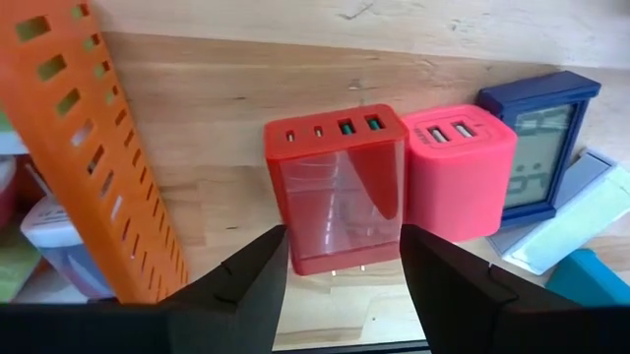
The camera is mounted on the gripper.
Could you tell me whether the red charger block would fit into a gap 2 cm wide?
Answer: No
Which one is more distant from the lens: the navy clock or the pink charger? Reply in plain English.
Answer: As for the navy clock and the pink charger, the farther away is the navy clock.
